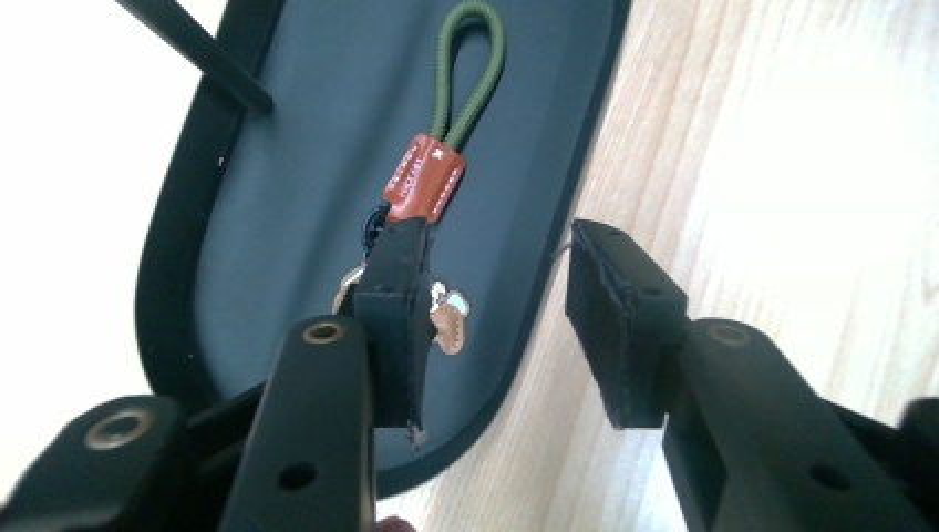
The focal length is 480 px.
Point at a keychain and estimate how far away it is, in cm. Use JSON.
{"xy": [426, 185], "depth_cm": 20.5}
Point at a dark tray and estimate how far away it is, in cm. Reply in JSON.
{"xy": [176, 256], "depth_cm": 20.1}
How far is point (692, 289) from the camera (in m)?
0.21
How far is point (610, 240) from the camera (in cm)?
9.7
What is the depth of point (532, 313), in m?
0.21
